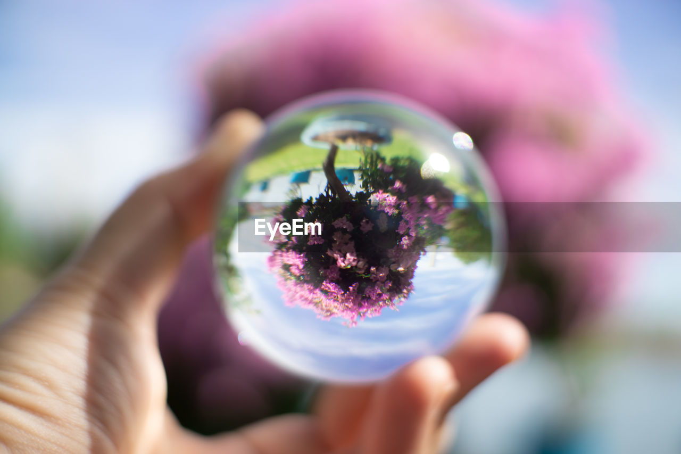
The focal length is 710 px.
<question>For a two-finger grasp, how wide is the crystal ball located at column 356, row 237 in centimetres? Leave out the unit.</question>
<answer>8.0</answer>
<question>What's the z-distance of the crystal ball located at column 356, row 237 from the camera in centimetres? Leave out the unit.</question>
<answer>18.1</answer>
